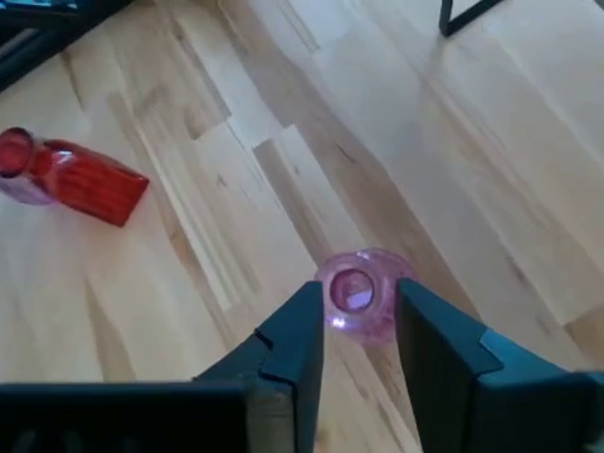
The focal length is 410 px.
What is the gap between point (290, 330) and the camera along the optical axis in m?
0.074

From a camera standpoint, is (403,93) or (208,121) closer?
(403,93)

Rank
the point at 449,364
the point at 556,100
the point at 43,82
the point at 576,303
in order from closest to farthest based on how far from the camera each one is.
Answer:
1. the point at 449,364
2. the point at 576,303
3. the point at 556,100
4. the point at 43,82

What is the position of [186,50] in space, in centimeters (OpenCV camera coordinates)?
(-11.2, -17.2, 40.2)

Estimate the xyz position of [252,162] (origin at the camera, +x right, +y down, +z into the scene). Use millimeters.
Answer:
(-43, -56, 363)

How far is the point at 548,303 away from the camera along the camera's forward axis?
0.284 meters

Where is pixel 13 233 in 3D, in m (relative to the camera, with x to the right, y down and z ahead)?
(-0.285, 0.007, 0.413)

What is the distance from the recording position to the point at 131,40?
1.380 feet

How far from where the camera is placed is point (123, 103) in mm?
409

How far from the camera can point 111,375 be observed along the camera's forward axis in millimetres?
359

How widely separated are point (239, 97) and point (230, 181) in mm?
80

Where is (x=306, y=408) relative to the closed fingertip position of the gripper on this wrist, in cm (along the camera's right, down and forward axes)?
(-1.5, 1.3, -3.8)

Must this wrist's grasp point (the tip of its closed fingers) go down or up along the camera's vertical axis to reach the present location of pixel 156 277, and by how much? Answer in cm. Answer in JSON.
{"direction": "down", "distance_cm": 2.7}

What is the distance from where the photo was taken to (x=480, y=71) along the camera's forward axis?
12.85 inches

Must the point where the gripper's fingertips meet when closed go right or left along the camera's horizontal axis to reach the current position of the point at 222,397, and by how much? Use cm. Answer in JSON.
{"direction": "left", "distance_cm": 2.2}

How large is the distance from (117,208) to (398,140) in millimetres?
252

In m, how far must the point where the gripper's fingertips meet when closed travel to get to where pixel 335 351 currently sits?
0.222

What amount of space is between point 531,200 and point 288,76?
23.0cm

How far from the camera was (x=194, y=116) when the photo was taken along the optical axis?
38.6 centimetres

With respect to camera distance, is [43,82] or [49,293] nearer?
[49,293]

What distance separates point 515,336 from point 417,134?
172 millimetres

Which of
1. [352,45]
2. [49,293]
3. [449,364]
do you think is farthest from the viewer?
[49,293]

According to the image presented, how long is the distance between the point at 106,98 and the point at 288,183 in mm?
216

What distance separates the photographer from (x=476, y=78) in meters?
0.326

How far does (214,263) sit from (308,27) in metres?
0.231

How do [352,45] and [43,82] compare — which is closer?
[352,45]

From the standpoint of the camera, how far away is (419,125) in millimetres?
331
